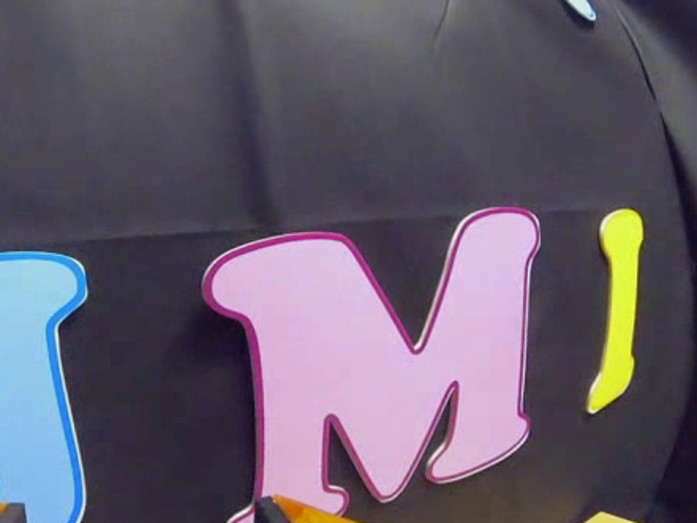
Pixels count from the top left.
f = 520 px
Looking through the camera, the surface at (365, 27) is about 0.436 m away.
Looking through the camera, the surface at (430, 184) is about 0.457 m away.
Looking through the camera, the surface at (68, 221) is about 0.296 m away.
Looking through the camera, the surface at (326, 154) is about 0.401 m away.
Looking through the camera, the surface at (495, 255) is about 0.498 m away.
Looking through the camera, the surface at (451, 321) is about 0.465 m away.
